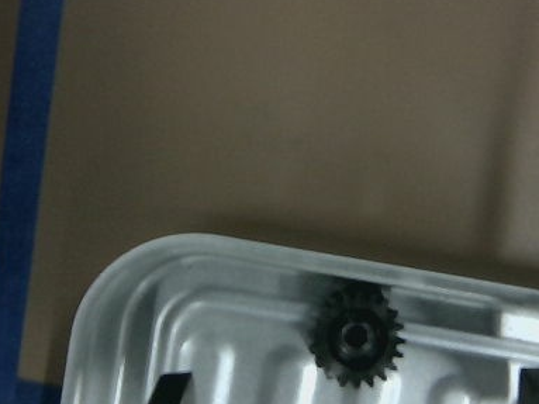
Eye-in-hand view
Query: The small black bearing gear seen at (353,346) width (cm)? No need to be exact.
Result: Probably around 2 centimetres.
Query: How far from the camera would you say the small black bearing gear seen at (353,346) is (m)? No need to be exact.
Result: About 0.15 metres.
